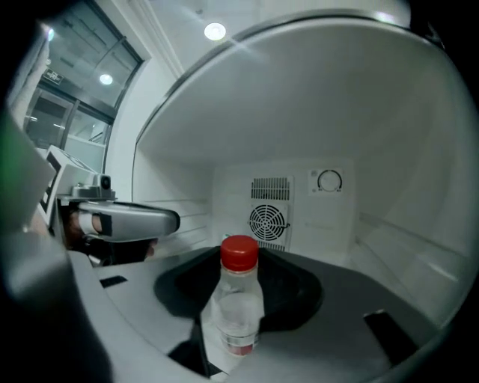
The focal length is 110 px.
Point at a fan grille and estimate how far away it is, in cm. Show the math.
Location: (268, 225)
Edges: (253, 209), (280, 236)
Size in the image = √((280 − 253)² + (236 − 209)²) = 38 px
Real size ≈ 8.3 cm
Depth = focal length × real size / size in the image = 110 × 8.3 / 38 = 24.0 cm
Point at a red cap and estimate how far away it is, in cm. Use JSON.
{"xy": [233, 254], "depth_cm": 8.0}
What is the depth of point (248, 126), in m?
0.119
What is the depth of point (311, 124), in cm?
10.0
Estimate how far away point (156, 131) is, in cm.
12.1
